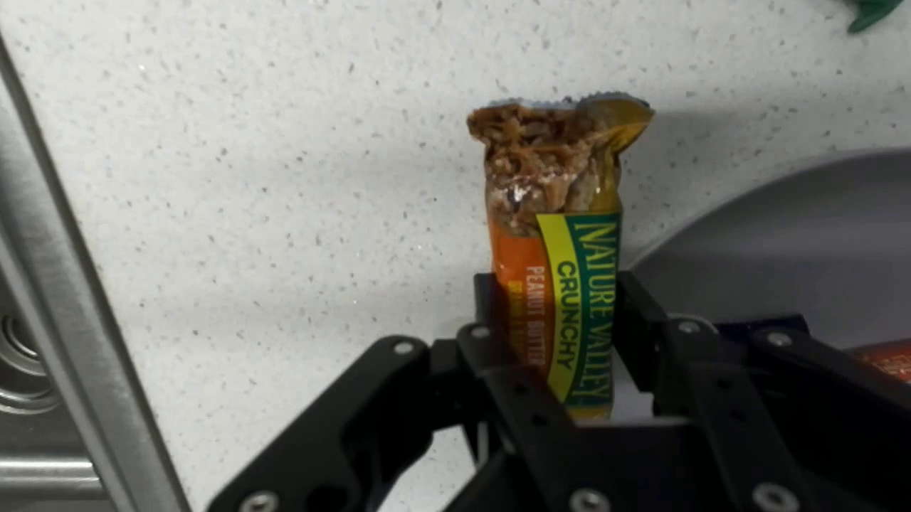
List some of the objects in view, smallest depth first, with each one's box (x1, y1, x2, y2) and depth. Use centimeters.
1. gray bowl: [614, 149, 911, 419], 21.8 cm
2. metal sink: [0, 38, 189, 512], 28.6 cm

